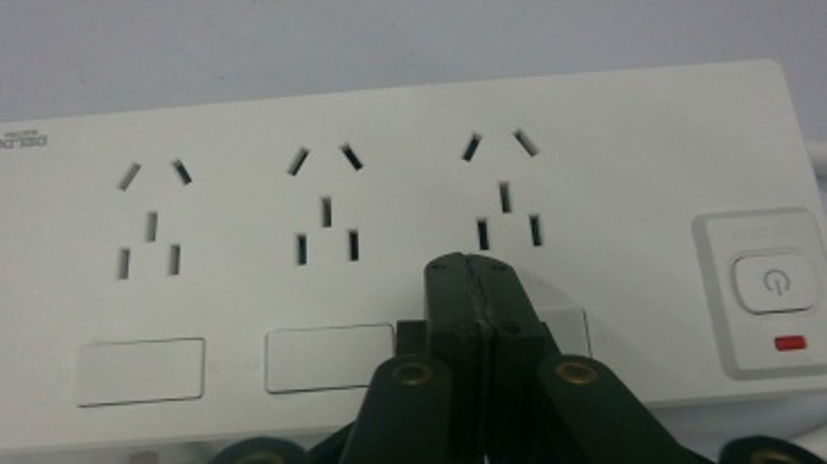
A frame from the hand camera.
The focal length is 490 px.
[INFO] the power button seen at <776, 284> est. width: 1.8 cm.
